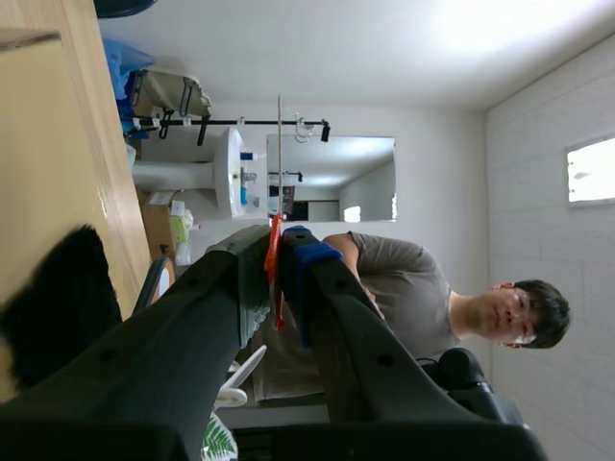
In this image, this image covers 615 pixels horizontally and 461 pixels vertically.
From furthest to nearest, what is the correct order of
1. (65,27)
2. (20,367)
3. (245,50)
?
1. (245,50)
2. (65,27)
3. (20,367)

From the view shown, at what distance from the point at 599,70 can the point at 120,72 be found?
7.293 ft

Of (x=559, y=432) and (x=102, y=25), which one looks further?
(x=559, y=432)

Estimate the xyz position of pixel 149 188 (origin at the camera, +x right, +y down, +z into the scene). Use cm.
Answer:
(-97.2, -23.6, 222.2)

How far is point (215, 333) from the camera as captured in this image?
0.277ft

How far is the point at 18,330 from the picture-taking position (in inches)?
5.44

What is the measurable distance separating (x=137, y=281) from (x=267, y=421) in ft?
1.443

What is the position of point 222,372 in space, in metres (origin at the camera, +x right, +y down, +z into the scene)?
(-0.022, 0.035, 0.090)

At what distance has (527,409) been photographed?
7.373 ft

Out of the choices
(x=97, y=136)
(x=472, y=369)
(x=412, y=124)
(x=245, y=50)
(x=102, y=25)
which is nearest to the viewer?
(x=97, y=136)

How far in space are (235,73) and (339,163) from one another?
3.275ft

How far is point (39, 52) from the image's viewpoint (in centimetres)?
15.3

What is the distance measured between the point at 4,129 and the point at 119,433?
13.9 centimetres

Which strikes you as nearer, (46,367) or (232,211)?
(46,367)

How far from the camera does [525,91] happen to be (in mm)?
2217

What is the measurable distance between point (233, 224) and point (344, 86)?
1077 millimetres

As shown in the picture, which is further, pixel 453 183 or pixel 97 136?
pixel 453 183

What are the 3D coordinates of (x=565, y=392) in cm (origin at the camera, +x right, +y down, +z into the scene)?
(134.2, 87.3, 196.8)

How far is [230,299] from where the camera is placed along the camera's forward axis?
0.296 feet

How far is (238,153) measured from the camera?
2.331m

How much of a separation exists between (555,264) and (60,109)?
7.706 feet

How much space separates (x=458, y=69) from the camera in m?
2.023

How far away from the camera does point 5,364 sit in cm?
13.7
